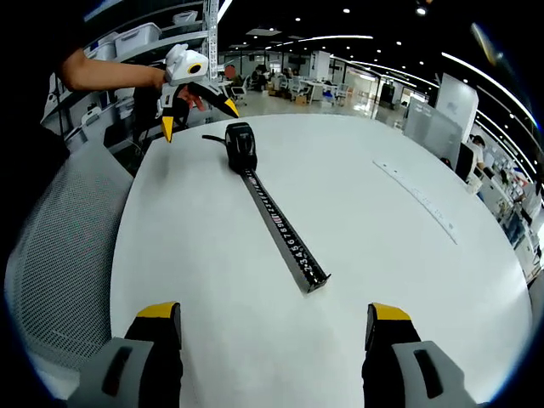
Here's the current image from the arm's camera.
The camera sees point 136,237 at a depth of 21.4 centimeters.
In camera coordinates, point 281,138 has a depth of 45.2 centimeters.
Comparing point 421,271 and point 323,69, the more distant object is point 323,69.
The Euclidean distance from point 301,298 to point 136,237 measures 24.6 centimeters.
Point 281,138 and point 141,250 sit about 41.5 centimeters from each other.
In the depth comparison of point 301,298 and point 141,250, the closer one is point 301,298.
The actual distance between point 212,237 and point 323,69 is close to 594.5 centimeters.
